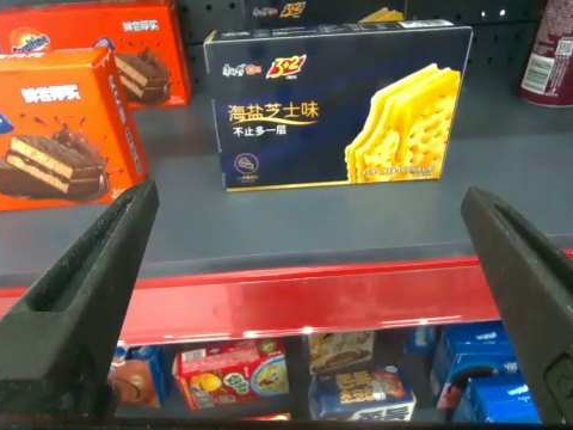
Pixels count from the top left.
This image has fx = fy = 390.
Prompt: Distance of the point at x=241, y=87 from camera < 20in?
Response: Yes

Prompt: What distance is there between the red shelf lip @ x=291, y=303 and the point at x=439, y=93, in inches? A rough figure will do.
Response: In the real scene, the red shelf lip @ x=291, y=303 and the point at x=439, y=93 are separated by 6in, point to point.

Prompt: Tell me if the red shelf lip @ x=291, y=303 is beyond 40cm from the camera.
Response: No

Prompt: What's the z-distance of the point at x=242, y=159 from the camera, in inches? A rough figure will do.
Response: The camera is separated from the point at x=242, y=159 by 11in.

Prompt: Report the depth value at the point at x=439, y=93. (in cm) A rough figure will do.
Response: Looking through the camera, the point at x=439, y=93 is about 25cm away.

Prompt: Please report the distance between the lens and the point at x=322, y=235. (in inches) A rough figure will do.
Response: The point at x=322, y=235 has a depth from the camera of 10in.

